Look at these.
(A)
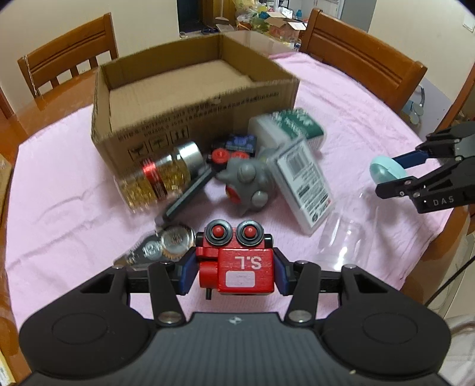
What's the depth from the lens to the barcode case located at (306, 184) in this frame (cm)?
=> 20.8 cm.
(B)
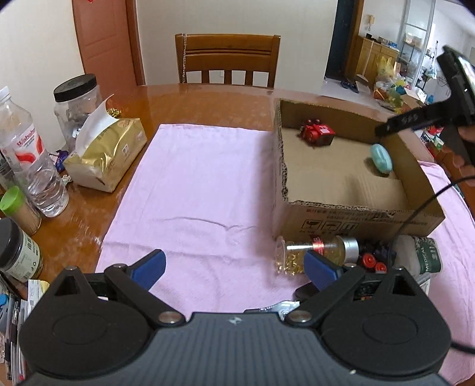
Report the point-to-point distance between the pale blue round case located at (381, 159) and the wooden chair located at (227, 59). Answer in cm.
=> 64.1 cm.
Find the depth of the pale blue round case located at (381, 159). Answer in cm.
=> 33.1 cm.
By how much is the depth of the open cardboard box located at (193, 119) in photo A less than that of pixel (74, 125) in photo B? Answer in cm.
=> 9.4 cm.
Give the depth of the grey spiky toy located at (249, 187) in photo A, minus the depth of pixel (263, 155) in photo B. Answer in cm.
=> -16.5 cm.
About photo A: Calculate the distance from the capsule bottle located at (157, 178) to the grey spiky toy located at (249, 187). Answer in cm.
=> 8.8 cm.
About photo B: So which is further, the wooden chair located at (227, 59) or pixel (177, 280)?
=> The wooden chair located at (227, 59).
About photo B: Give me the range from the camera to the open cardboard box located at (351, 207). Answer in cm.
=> 20.5 cm.
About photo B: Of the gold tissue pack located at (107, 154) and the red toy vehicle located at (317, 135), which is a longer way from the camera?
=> The red toy vehicle.
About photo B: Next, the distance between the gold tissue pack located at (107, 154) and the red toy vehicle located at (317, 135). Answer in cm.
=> 34.6 cm.
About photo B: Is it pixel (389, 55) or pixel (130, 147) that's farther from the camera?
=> Pixel (389, 55).
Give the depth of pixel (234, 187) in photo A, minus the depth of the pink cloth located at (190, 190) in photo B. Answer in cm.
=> -10.8 cm.
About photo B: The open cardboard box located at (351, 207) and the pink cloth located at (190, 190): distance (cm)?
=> 21.3 cm.
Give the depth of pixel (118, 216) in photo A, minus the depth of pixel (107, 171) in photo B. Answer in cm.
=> -6.5 cm.
